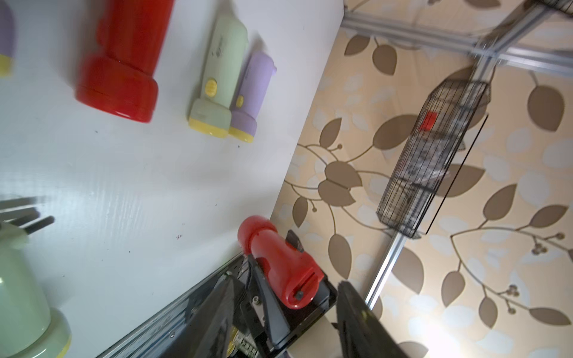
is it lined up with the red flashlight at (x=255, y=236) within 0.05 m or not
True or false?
false
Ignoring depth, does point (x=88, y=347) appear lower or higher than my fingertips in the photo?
In the photo, point (x=88, y=347) appears lower than the fingertips.
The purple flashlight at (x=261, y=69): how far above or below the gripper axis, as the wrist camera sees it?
Target offset 0.091 m up.
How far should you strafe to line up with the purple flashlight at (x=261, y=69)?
Around 0.035 m to the left.
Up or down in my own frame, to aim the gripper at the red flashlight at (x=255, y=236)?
It's down.
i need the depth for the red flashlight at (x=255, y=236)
Depth: 0.228 m.
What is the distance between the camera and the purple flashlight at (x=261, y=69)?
Looks like 0.288 m.
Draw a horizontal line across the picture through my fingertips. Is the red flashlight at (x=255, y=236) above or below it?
The red flashlight at (x=255, y=236) appears above the fingertips in the picture.
